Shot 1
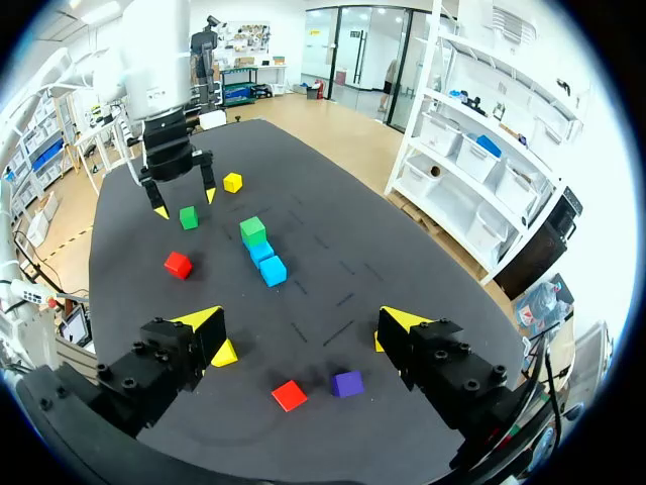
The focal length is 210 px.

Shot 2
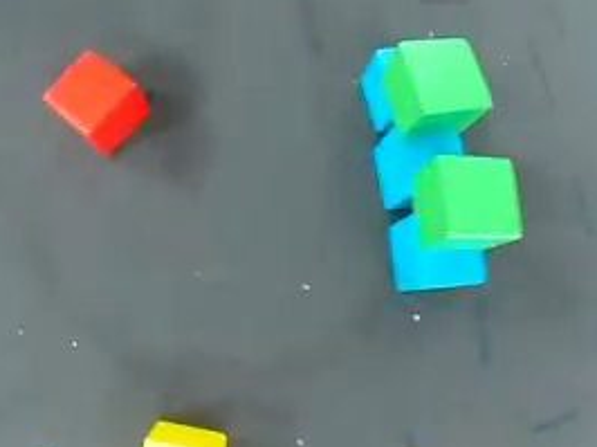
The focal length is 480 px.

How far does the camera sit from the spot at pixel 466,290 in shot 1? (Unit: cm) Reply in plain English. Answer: Looks like 33 centimeters.
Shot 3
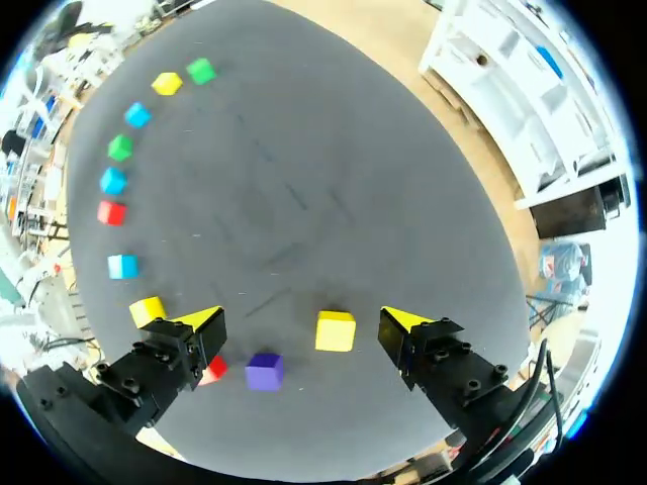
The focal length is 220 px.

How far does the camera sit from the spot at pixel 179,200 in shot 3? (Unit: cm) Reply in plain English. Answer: 22 centimeters, roughly.
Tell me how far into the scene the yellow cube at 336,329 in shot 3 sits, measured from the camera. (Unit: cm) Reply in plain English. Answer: Roughly 17 centimeters from the viewpoint.
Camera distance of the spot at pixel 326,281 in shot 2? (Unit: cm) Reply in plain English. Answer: The spot at pixel 326,281 in shot 2 sits about 20 centimeters away.
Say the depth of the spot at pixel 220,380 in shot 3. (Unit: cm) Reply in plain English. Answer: Around 20 centimeters.
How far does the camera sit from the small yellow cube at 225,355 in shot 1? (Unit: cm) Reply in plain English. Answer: Around 21 centimeters.
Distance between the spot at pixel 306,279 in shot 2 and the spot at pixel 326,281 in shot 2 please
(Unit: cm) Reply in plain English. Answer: Somewhere around 1 centimeter.
